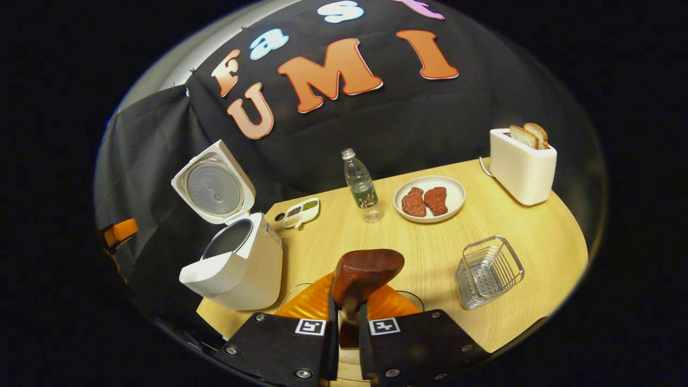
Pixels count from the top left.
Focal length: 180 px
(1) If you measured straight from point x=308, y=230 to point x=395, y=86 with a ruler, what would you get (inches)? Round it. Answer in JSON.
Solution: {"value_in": 25}
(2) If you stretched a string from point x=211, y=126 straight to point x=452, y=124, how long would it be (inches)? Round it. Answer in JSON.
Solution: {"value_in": 44}
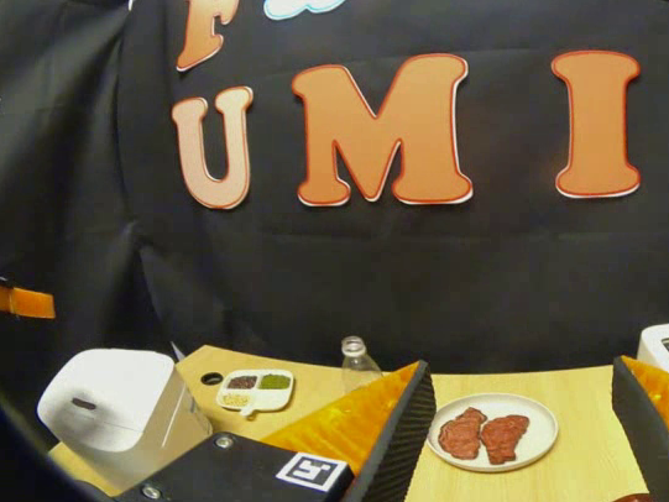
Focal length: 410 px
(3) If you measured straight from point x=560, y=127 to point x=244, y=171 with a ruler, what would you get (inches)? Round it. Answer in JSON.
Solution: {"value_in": 26}
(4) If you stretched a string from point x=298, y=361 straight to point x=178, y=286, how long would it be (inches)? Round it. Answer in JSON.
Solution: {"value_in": 16}
